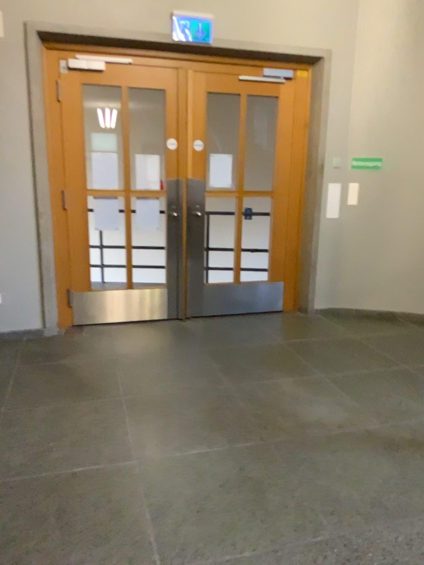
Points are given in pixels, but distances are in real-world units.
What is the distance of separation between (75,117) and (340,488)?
11.0 ft

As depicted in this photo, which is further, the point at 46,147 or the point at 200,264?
the point at 200,264

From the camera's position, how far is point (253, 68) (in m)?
4.15

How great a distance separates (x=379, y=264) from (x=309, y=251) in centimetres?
72

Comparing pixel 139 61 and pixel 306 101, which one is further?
pixel 306 101

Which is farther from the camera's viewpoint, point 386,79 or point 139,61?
point 386,79

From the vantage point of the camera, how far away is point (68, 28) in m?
3.59

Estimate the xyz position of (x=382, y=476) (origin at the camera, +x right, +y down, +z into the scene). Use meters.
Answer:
(0.80, 0.94, 2.18)

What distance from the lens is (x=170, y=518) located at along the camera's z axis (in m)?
1.89

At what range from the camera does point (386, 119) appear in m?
4.32

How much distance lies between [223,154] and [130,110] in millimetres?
912

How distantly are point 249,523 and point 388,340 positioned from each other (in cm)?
260

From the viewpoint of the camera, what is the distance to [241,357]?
359 cm

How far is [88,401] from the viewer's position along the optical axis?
2.85 metres

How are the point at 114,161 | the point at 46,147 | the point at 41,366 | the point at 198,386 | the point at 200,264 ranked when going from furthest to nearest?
1. the point at 200,264
2. the point at 114,161
3. the point at 46,147
4. the point at 41,366
5. the point at 198,386

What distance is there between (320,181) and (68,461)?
327cm

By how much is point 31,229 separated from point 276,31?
8.81 ft

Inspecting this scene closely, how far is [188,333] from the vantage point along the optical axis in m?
4.12

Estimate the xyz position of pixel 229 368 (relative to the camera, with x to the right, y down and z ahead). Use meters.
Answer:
(0.13, 0.67, 3.38)

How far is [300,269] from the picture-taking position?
464 centimetres

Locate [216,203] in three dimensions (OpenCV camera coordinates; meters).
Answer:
(0.05, -0.69, 4.38)

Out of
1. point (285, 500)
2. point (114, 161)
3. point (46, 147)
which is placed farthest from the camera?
point (114, 161)

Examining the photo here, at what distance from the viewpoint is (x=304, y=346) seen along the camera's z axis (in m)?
3.84
